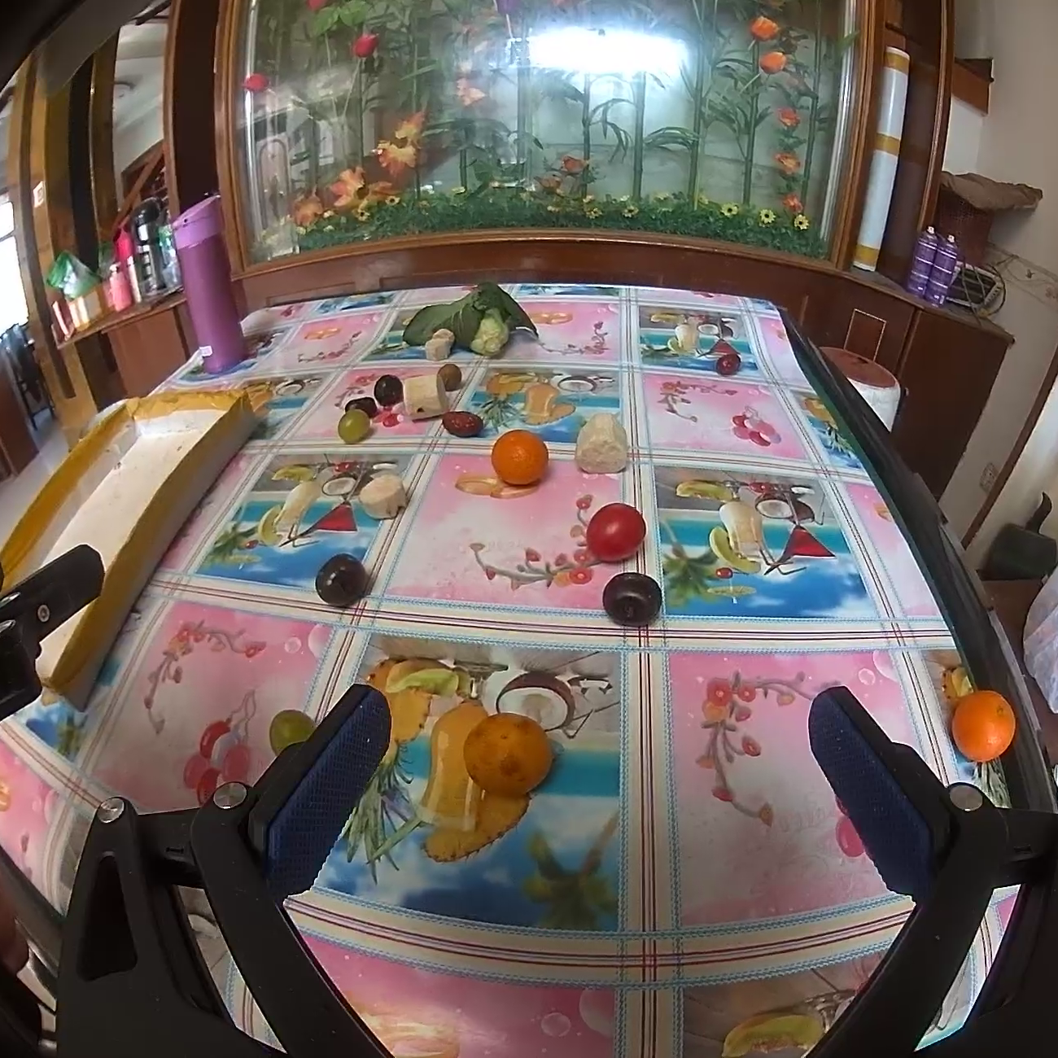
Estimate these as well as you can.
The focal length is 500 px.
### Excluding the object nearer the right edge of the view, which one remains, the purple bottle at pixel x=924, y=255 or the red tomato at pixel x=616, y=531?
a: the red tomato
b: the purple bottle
a: the red tomato

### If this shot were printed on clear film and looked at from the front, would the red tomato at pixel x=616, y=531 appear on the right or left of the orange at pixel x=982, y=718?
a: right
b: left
b: left

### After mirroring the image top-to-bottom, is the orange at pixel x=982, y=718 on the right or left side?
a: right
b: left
a: right

